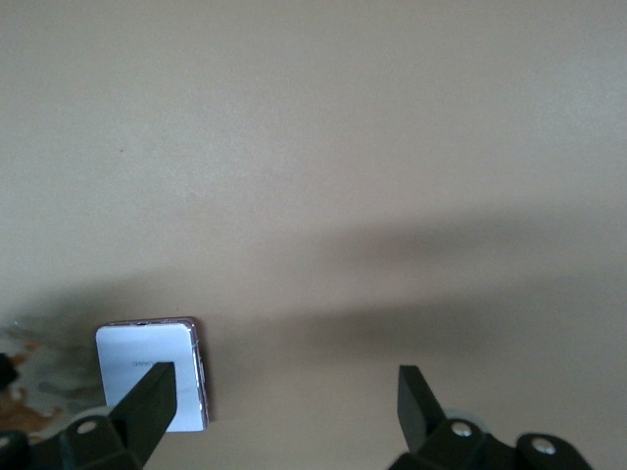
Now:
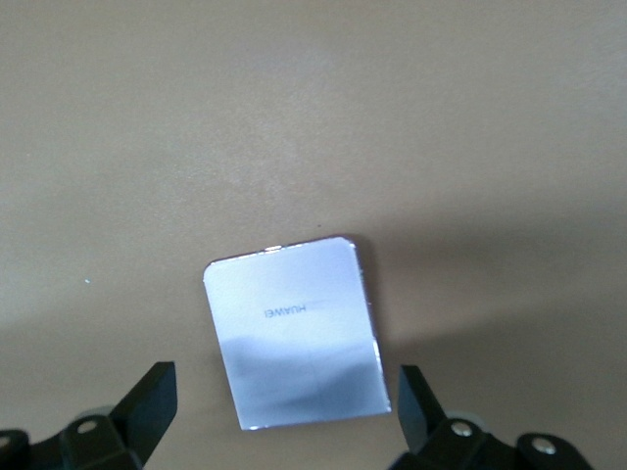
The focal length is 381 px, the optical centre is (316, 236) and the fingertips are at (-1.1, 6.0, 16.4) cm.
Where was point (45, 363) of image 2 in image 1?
out of view
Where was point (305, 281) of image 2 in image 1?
[158, 348]
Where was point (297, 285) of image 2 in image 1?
[153, 349]
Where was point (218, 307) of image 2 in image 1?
[103, 356]
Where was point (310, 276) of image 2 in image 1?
[161, 345]
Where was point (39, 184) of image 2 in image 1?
out of view
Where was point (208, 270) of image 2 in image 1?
[99, 331]
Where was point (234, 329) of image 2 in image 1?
[112, 371]
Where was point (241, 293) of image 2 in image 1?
[118, 349]
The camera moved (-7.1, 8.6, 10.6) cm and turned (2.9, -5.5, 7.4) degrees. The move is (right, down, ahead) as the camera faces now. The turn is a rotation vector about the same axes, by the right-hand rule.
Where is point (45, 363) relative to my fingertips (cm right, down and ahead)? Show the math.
Match in image 1: out of view, so can't triangulate
Depth by eye ≈ 21.2 cm
Right of the camera ≈ -15.3 cm
Down from the camera ≈ 7.2 cm
Offset = (right, down, depth) − fingertips = (-15.3, 7.2, 21.2) − (-1.1, 6.0, 16.4) = (-14.2, 1.2, 4.8) cm
Between the fingers? no
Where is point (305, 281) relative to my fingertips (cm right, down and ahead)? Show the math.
Match in image 1: (158, 348)
Lens distortion: small
With the camera's turn undone = (158, 348) rotated by (-2.9, 5.5, -7.4) degrees = (213, 382)
Shift in y = 382 − 281 = 101 px
Pixels from centre = 382 − 236 = 146 px
Depth = (focal length × move down − pixels from centre × move ahead) ÷ shift = (381 × 8.6 − 146 × 10.6) ÷ 101 = (3276.6 − 1547.6) ÷ 101 = 1729 ÷ 101 = 17.1 cm
Right of the camera = (x − centre x) × depth ÷ focal length = (305 − 316) × 17.1 ÷ 381 = -0.5 cm
Down from the camera = (y − centre y) × depth ÷ focal length = (281 − 236) × 17.1 ÷ 381 = 2.0 cm
Offset = (right, down, depth) − fingertips = (-0.5, 2.0, 17.1) − (-1.1, 6.0, 16.4) = (0.6, -4.0, 0.7) cm
Between the fingers? no
